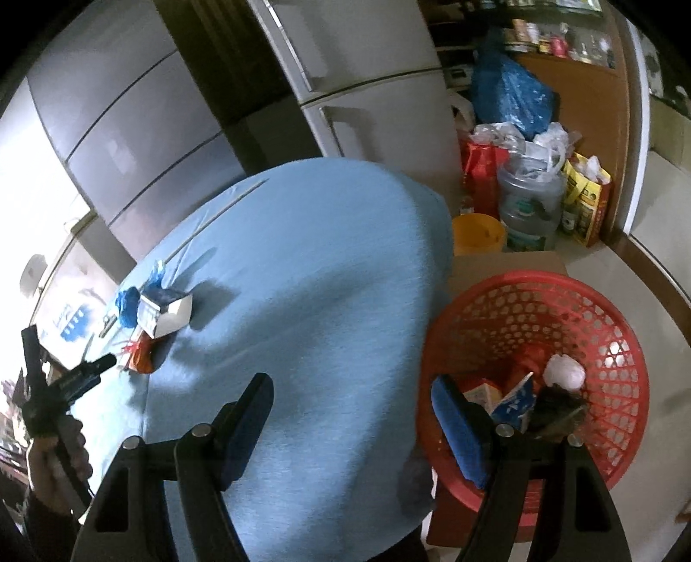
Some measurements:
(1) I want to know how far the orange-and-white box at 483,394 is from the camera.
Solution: 24.2 cm
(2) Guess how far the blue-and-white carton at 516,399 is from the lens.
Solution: 19.8 cm
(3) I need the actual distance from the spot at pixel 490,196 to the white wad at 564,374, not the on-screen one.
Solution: 86.0 cm
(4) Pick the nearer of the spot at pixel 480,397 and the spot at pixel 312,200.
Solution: The spot at pixel 480,397
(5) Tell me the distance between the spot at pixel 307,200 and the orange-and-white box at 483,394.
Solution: 35.7 cm
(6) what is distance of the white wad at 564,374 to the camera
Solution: 21.8 cm
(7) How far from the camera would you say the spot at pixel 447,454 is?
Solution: 16.6 cm
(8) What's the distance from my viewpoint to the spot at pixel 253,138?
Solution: 116.3 cm
